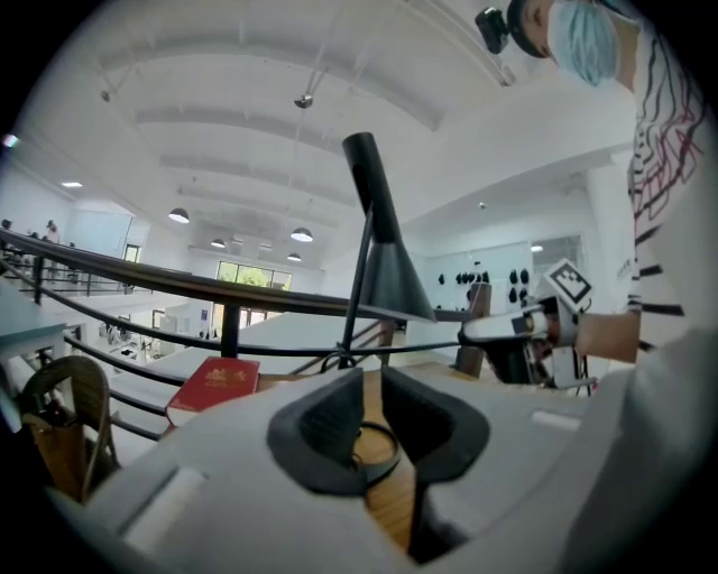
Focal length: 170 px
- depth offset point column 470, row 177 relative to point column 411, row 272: 1.26 m
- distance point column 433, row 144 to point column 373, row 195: 2.96 m
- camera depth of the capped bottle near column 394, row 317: not in this picture
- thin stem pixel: column 356, row 290
